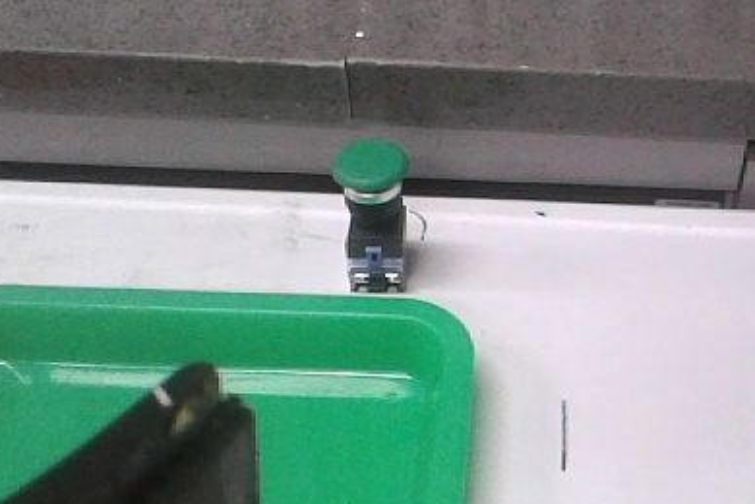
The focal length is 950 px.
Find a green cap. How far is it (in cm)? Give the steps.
Location: (372, 165)
Opposite edges: (333, 166), (407, 166)
Size in pixels = 407 - 333 = 74 px
Real size ≈ 3.7 cm
Depth = focal length * real size / size in pixels = 950 * 3.7 / 74 = 47.5 cm
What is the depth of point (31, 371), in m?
0.459
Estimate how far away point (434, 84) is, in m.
0.522
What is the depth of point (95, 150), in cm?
57.5
